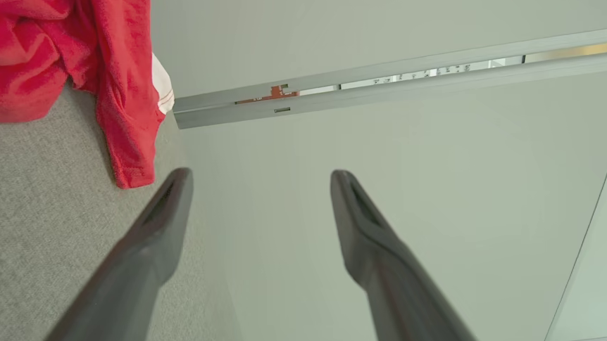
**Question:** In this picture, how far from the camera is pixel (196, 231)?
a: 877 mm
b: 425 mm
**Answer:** b

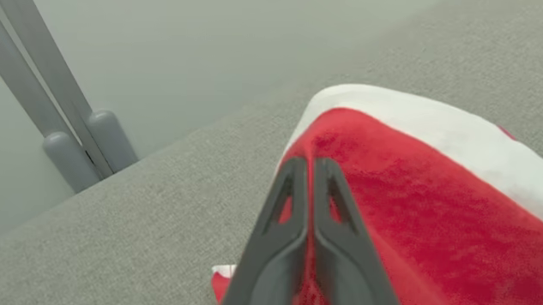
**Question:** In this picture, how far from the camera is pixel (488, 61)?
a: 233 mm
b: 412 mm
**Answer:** b

